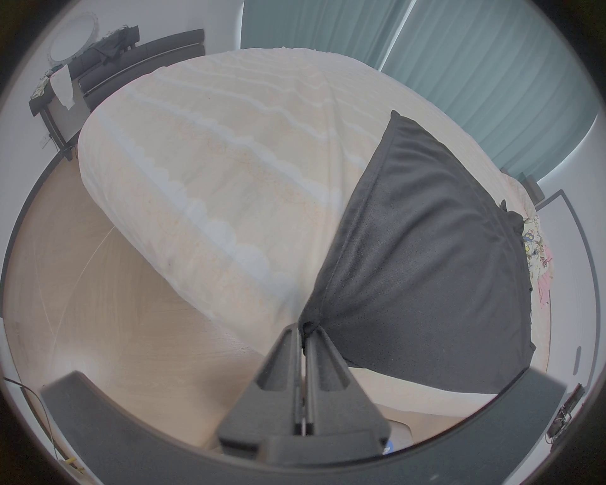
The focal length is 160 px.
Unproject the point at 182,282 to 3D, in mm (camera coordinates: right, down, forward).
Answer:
(-89, 30, 105)

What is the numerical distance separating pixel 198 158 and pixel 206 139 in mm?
29

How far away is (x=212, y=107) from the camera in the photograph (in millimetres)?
152

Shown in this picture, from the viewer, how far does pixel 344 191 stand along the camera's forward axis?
0.445 feet

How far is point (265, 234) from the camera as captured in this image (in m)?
0.11

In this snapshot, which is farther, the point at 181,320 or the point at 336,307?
the point at 181,320

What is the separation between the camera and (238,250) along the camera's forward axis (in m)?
0.10

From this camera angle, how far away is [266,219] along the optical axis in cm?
11.2

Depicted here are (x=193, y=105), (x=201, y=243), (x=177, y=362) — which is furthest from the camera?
(x=177, y=362)

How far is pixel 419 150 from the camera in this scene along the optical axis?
0.658 ft

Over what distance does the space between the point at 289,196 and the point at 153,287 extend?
596 mm

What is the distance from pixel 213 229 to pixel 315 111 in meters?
0.21

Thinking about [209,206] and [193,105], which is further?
[193,105]

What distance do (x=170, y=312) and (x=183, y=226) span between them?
0.51m

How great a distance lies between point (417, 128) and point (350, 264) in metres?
0.32

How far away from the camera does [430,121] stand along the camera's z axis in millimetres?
368

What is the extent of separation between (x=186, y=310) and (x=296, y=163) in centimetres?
53.3

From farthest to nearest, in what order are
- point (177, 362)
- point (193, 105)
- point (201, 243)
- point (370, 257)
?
point (177, 362) → point (193, 105) → point (370, 257) → point (201, 243)

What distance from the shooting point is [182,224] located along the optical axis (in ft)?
0.33

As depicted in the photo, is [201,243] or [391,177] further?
[391,177]

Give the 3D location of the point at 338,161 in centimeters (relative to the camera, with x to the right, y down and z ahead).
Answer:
(3.5, -7.8, 14.7)

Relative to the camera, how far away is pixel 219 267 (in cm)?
9.8

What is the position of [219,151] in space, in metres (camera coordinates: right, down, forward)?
(-0.074, -0.081, 0.126)
